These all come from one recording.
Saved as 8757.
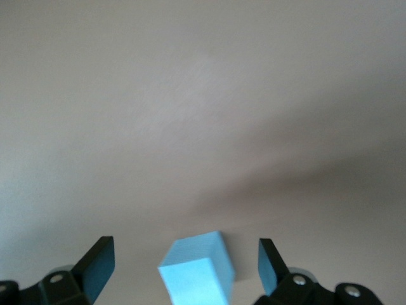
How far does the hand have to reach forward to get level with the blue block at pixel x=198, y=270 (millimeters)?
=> About 67 millimeters along the axis.
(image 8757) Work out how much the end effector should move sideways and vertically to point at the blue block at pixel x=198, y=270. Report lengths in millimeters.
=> You'd go 5 millimeters to the right and 62 millimeters down.
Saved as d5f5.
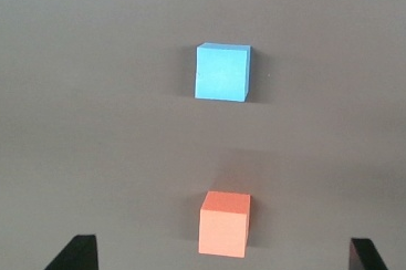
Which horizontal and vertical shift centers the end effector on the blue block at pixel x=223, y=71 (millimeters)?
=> Correction is 24 millimeters to the left and 44 millimeters up.
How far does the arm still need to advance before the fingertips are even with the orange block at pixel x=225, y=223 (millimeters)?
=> That'd be 368 millimeters.
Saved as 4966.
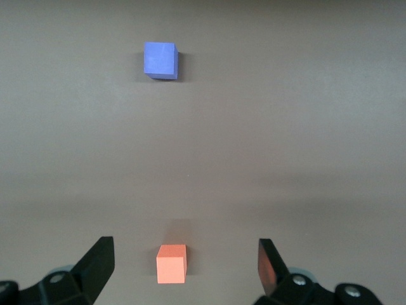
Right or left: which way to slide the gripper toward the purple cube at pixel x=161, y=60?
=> left
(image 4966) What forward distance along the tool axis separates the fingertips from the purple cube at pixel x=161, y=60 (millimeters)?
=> 339 millimeters ahead.
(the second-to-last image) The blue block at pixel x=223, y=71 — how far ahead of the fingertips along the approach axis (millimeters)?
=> Roughly 338 millimeters ahead of the tips.
